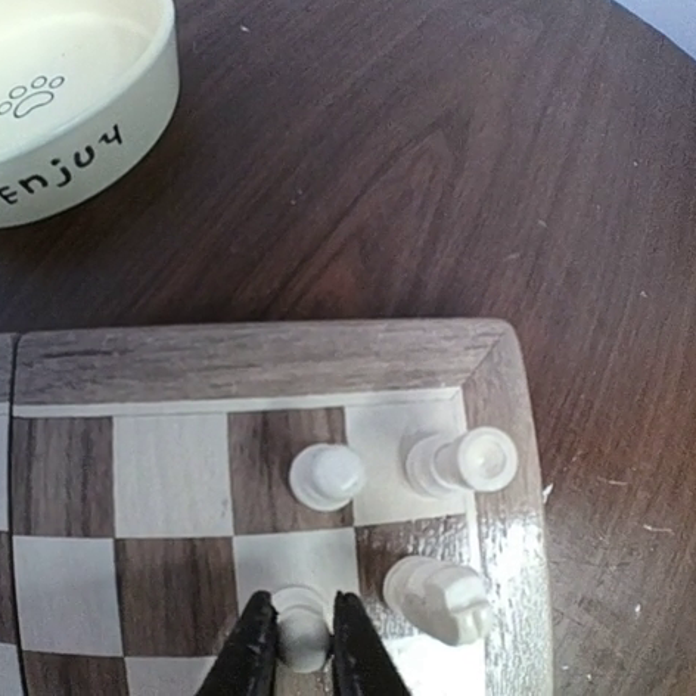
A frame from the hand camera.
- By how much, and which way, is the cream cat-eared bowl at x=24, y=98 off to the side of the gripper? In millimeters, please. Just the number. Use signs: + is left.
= 118
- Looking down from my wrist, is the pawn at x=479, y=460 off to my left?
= No.
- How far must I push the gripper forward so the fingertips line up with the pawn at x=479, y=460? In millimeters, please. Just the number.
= 14
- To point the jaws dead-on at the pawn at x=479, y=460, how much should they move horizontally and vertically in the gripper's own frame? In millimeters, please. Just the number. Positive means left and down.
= [-35, -29]
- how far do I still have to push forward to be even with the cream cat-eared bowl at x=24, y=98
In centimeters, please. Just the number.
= 13.1
